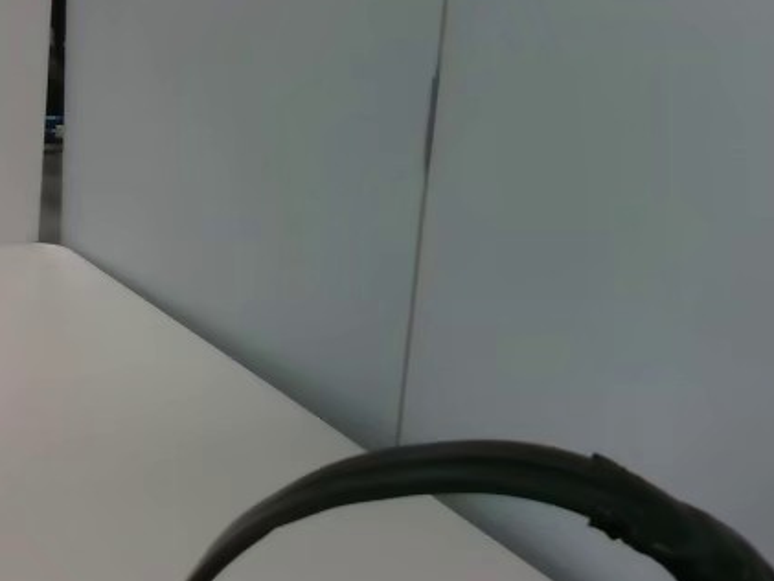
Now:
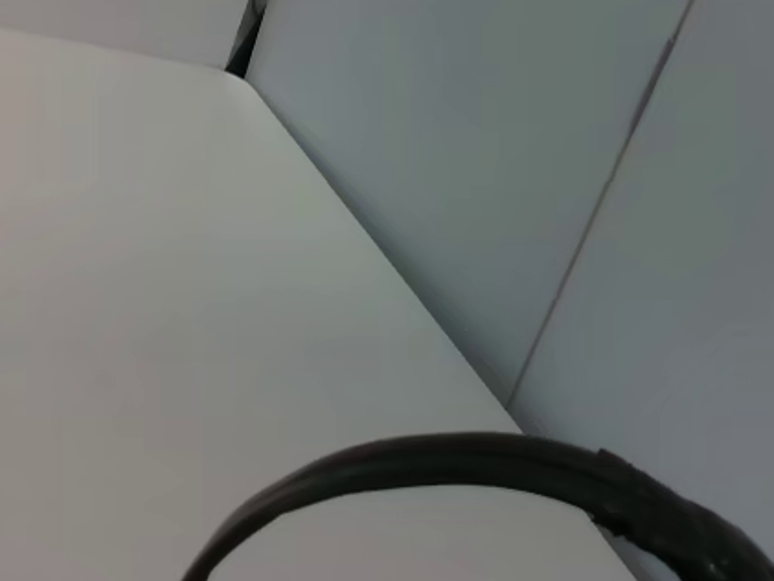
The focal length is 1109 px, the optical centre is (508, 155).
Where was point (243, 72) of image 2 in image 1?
[57, 239]
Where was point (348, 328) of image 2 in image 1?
[216, 440]
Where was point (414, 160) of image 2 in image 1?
[243, 265]
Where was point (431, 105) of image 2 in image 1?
[243, 207]
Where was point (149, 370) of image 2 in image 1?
[19, 535]
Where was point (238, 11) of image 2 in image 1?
[33, 180]
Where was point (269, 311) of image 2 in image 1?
[131, 448]
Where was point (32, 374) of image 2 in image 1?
out of view
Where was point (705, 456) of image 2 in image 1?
[574, 439]
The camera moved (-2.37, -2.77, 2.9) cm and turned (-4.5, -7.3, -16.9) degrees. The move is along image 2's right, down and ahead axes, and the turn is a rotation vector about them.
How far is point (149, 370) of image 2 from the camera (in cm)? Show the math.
Match in image 1: (19, 535)
Lens distortion: small
With the camera's turn undone = (19, 535) rotated by (4.5, 7.3, 16.9) degrees = (115, 298)
Parallax in y = 298 - 370 = -72 px
Pixels from centre = 298 - 155 = 143 px
Depth = (focal length * move down - pixels from centre * move ahead) / parallax = (1109 * (-2.77) - 143 * 2.9) / (-72) = (-3071.93 - 414.7) / (-72) = -3486.63 / (-72) = 48.4 cm
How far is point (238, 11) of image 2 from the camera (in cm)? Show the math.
Match in image 1: (33, 180)
Lens distortion: small
With the camera's turn undone = (33, 180) rotated by (4.5, 7.3, 16.9) degrees = (213, -19)
Parallax in y = -19 - 11 = -30 px
Pixels from centre = -19 - 155 = -174 px
Depth = (focal length * move down - pixels from centre * move ahead) / parallax = (1109 * (-2.77) - (-174) * 2.9) / (-30) = (-3071.93 - (-504.6)) / (-30) = -2567.33 / (-30) = 85.6 cm
